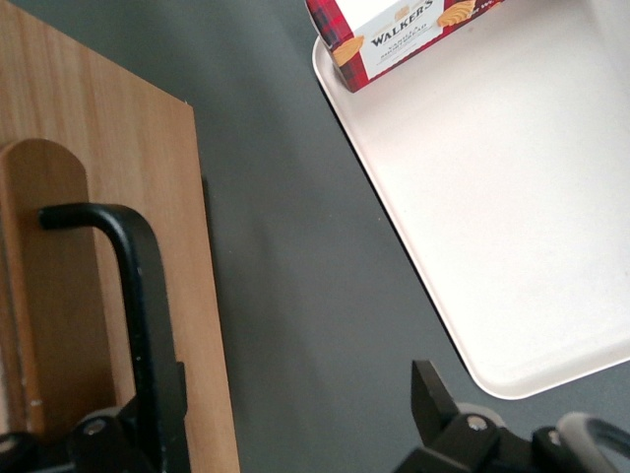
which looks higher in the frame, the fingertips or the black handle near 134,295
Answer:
The black handle near 134,295 is higher in the frame.
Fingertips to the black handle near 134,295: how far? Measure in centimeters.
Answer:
The fingertips are 7.2 centimeters from the black handle near 134,295.
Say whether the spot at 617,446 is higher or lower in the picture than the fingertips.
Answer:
The spot at 617,446 is lower in the picture.
